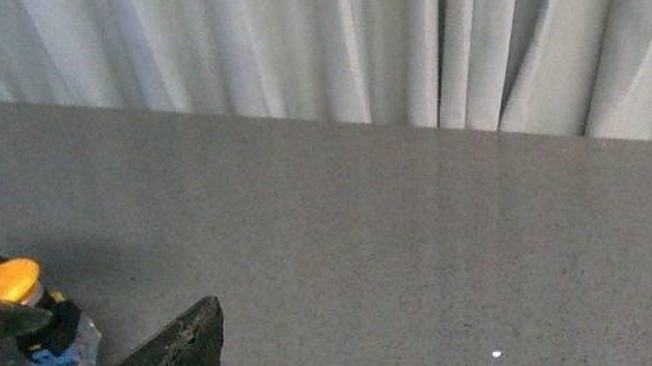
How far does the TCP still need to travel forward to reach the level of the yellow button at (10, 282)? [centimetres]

I'd say 17.1 cm.

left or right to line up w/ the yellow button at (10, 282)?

Pretty sure it's left.

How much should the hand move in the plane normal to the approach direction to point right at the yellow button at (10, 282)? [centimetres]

The gripper should go 23.8 cm to the left and 13.4 cm down.

